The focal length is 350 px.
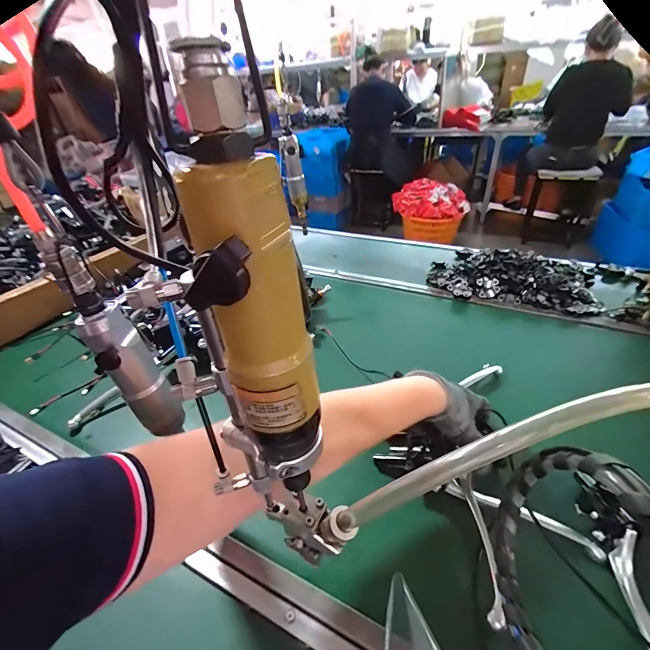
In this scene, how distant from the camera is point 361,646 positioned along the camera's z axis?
300 mm

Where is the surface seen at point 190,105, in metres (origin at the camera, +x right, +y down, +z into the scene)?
(-0.045, -0.074, 0.116)

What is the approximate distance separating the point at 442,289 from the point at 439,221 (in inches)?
65.51

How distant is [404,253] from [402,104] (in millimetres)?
2019

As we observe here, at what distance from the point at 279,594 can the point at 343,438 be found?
177 mm

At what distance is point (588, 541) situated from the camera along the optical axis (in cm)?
35.5

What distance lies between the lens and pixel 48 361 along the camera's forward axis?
64.9 centimetres

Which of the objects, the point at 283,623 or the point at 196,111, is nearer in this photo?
the point at 196,111

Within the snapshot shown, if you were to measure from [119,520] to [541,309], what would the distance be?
76.4 cm

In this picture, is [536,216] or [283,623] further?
[536,216]

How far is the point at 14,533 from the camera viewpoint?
0.181 m

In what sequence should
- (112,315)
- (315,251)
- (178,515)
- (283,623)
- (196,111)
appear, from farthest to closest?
1. (315,251)
2. (283,623)
3. (112,315)
4. (178,515)
5. (196,111)

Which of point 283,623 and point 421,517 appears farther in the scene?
point 421,517

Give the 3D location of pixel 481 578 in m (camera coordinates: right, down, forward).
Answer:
(0.153, 0.247, 0.336)

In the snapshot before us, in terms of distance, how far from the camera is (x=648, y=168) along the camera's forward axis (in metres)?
1.853

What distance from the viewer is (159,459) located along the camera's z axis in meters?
0.245

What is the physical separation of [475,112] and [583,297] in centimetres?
215.3

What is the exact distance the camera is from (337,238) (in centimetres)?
109.1

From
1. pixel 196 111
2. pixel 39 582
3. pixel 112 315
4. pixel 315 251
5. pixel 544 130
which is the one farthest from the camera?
pixel 544 130

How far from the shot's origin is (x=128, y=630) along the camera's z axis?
30.1 cm

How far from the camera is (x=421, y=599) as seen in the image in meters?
0.336

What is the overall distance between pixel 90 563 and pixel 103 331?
16.1 centimetres

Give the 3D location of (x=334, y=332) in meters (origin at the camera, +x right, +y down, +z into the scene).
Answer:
(0.021, 0.016, 0.752)
